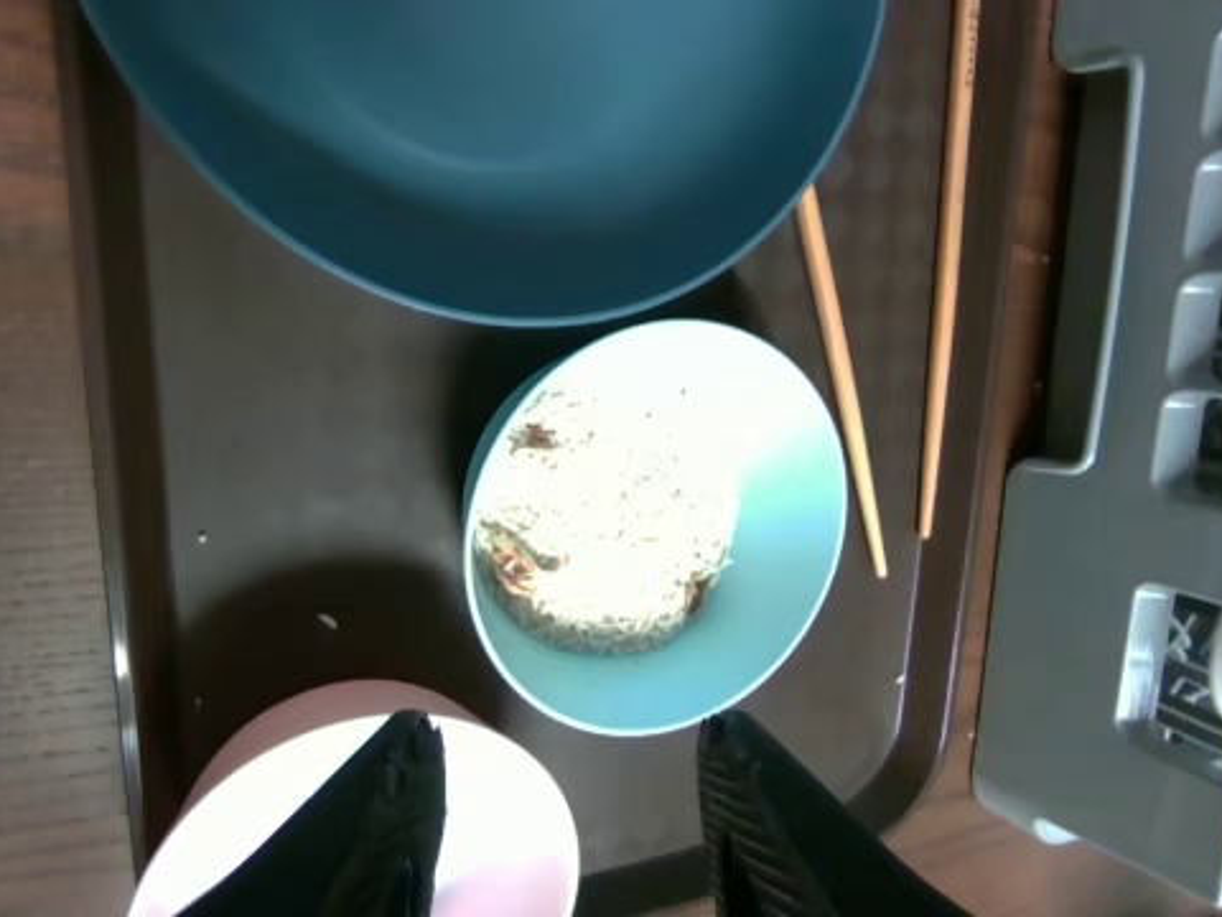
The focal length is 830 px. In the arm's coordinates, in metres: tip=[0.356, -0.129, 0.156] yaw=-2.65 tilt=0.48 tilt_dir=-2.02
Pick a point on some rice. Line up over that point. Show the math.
Rice: at (612, 500)
Spot straight below the gripper: (344, 481)
Gap right in the picture ~ 0.080 m
Gap up in the picture ~ -0.009 m
Picture right, in the arm's axes = (cos(yaw), sin(yaw)) = (cos(-2.65), sin(-2.65)) = (-0.882, -0.472)
Picture up, in the arm's axes = (-sin(yaw), cos(yaw)) = (0.472, -0.882)
Move = gap right * picture right + gap up * picture up = 0.080 * (-0.882, -0.472) + (-0.009) * (0.472, -0.882) = (-0.075, -0.030) m
New position = tip + move = (0.356, -0.129) + (-0.075, -0.030) = (0.281, -0.159) m
Distance to move = sqrt((-0.075)**2 + (-0.030)**2) = 0.081 m
Lined up already (within 0.02 m)? 0.081 >= 0.02, so no
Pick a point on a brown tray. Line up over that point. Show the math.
Brown tray: at (294, 398)
Spot straight below the gripper: (344, 481)
Gap right in the picture ~ -0.014 m
Gap up in the picture ~ 0.025 m
Picture right, in the arm's axes = (cos(yaw), sin(yaw)) = (cos(-2.65), sin(-2.65)) = (-0.882, -0.472)
Picture up, in the arm's axes = (-sin(yaw), cos(yaw)) = (0.472, -0.882)
Move = gap right * picture right + gap up * picture up = -0.014 * (-0.882, -0.472) + 0.025 * (0.472, -0.882) = (0.024, -0.015) m
New position = tip + move = (0.356, -0.129) + (0.024, -0.015) = (0.380, -0.144) m
Distance to move = sqrt(0.024**2 + (-0.015)**2) = 0.028 m
Lined up already (within 0.02 m)? 0.028 >= 0.02, so no
